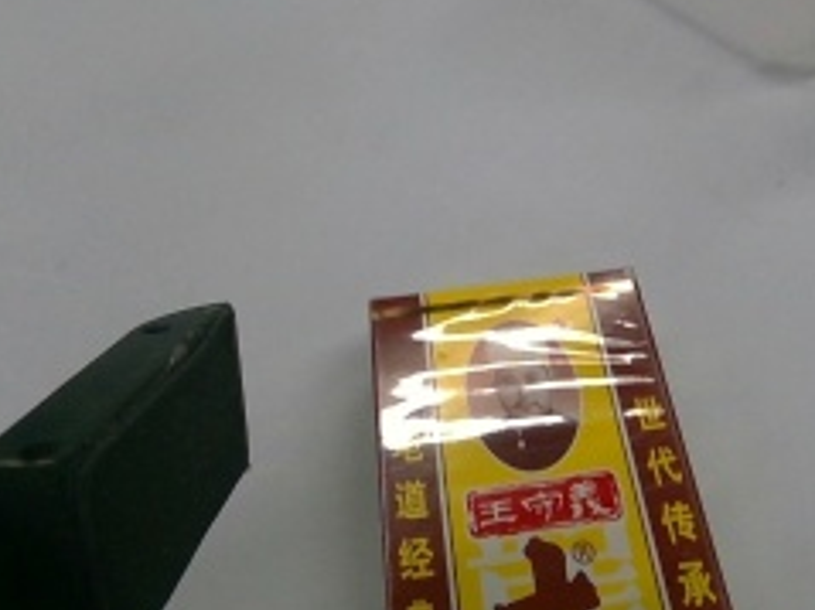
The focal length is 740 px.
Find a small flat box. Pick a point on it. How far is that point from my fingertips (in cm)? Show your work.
Where the fingertips would meet: pixel (540, 349), depth ≈ 11.4 cm
Small flat box: pixel (547, 506), depth ≈ 13.6 cm
Forward = object depth - fingertip depth = 13.6 - 11.4 = 2.2 cm
Right of the fingertips ≈ 0.3 cm
Down from the fingertips ≈ 3.0 cm
Total distance = √(forward² + right² + down²) = √(2.2² + 0.3² + 3.0²) = 3.7 cm
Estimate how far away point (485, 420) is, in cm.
14.7
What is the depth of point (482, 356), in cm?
15.5
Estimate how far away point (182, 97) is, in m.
0.234
